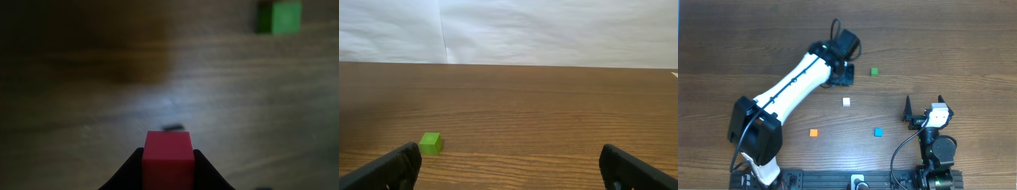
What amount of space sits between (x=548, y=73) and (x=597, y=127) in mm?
266

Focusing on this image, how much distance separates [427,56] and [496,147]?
0.468 metres

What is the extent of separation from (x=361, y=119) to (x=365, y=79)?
0.211 metres

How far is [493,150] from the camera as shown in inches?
12.66

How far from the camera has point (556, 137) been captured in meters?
0.350

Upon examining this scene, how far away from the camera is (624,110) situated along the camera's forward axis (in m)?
0.429

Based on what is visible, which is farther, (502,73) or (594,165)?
(502,73)

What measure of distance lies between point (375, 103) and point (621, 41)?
727mm

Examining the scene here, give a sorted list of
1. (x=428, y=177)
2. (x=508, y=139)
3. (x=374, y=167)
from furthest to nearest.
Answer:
1. (x=508, y=139)
2. (x=428, y=177)
3. (x=374, y=167)

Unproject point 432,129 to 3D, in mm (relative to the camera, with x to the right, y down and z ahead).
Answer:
(-151, 70, 364)

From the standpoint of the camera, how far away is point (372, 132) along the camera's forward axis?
35.5 centimetres

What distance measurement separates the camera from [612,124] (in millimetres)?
385

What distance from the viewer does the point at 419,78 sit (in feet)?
1.809

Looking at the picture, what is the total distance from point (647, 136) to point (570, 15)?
387 mm

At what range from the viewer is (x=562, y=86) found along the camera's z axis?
528mm

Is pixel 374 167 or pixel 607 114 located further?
pixel 607 114

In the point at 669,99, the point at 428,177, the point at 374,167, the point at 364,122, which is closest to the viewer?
the point at 374,167

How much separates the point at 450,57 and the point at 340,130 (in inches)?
14.50

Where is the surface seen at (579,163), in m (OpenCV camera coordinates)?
(0.117, 0.114, 0.299)

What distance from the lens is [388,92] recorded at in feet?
1.586

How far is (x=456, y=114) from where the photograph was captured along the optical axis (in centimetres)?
40.7

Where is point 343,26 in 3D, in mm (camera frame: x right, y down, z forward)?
(-529, -223, 592)

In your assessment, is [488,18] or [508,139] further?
[488,18]
